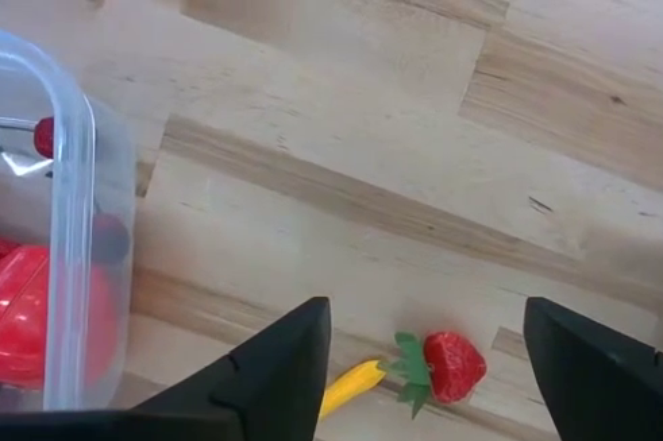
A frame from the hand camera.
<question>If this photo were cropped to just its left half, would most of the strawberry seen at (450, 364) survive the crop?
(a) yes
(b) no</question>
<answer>b</answer>
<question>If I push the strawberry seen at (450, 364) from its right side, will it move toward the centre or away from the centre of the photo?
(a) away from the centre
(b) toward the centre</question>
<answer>b</answer>
